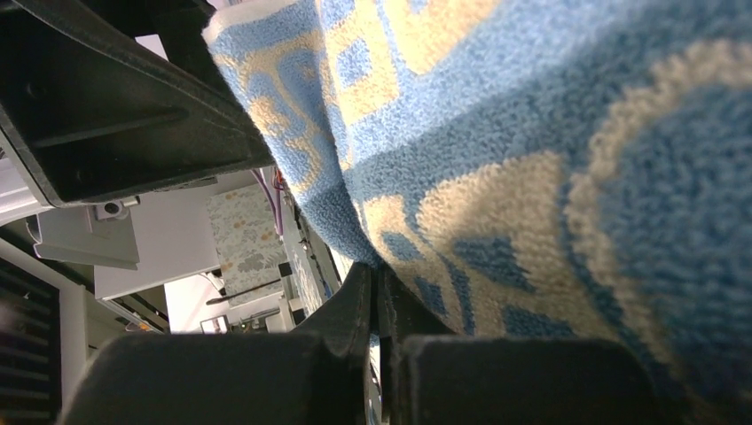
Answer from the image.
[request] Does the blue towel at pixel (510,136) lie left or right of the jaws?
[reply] right
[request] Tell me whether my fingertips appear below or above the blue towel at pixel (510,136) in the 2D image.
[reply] below
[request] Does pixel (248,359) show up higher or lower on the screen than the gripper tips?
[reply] lower
